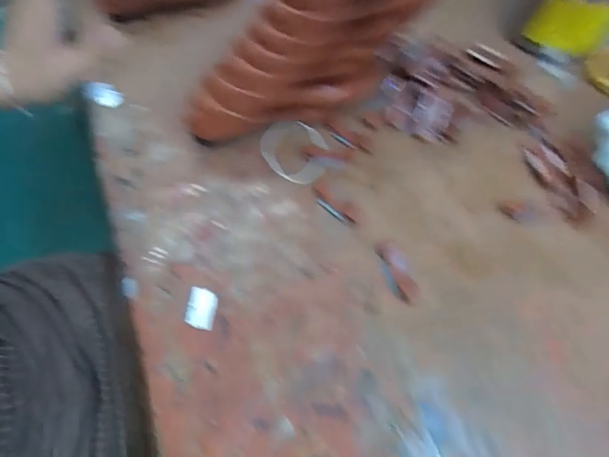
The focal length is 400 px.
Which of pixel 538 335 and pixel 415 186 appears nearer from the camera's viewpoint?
pixel 538 335

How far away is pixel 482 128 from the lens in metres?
0.550

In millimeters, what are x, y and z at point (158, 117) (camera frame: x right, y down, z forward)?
(-194, -145, 517)

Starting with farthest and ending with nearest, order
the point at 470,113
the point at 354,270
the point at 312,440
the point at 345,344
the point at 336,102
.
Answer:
the point at 470,113
the point at 336,102
the point at 354,270
the point at 345,344
the point at 312,440

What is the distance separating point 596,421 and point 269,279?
1.108 feet

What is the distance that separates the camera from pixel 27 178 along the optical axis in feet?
4.122

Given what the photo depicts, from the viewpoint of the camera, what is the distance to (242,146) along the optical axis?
50.8 centimetres

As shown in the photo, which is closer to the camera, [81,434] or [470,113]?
[81,434]

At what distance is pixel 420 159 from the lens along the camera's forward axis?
528mm

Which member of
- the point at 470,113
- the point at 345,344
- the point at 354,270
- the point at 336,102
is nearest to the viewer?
the point at 345,344

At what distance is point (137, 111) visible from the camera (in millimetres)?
526

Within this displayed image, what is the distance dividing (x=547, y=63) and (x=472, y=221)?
0.286m

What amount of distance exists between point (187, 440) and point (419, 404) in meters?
0.224

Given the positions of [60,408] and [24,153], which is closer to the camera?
[60,408]

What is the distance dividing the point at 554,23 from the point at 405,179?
278 mm

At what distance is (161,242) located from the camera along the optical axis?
435mm

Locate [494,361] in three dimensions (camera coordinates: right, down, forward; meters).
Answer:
(0.190, 0.135, 0.414)

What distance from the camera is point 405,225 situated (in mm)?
478

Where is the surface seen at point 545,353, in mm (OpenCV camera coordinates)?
(243, 129, 423)

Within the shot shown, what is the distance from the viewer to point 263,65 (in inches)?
16.90

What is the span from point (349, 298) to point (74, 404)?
315mm

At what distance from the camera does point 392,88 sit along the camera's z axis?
0.557 m

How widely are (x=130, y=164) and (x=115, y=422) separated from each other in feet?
1.005
